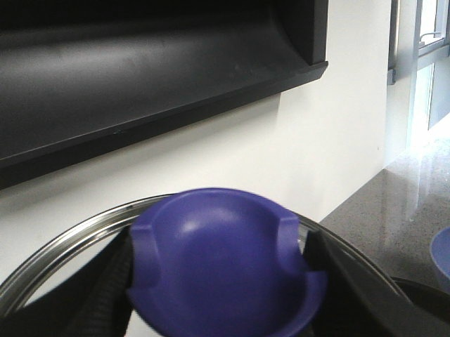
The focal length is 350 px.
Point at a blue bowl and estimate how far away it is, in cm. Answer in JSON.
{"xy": [221, 269], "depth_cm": 11.1}
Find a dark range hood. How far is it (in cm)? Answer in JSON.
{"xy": [102, 76], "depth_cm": 28.6}
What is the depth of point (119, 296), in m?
0.092
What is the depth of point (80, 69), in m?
0.277
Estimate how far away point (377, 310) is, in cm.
7.8
